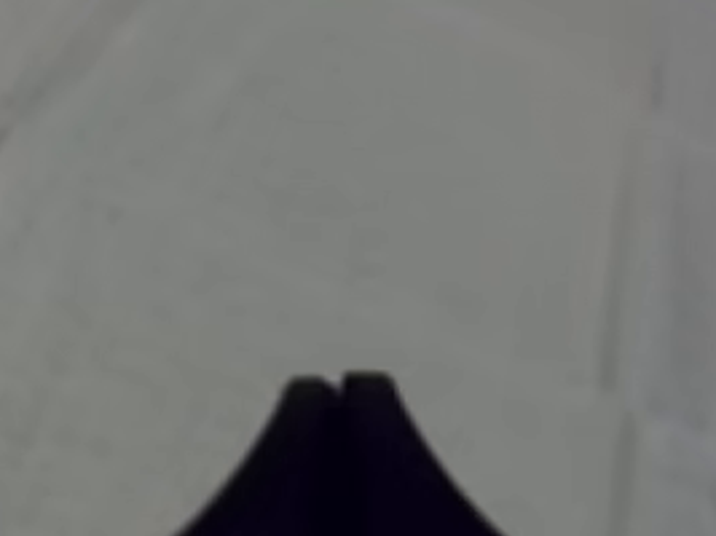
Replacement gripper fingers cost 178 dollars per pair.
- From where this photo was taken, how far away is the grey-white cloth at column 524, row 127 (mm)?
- 427 mm
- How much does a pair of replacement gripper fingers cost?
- 178 dollars
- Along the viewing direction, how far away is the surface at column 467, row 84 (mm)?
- 435 mm
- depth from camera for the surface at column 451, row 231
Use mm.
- 376 mm
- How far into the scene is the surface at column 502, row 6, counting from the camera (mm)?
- 481 mm
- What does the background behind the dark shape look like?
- A plain, blurry greyish surface
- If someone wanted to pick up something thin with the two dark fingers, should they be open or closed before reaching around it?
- Open
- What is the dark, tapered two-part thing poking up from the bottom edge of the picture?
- Gripper
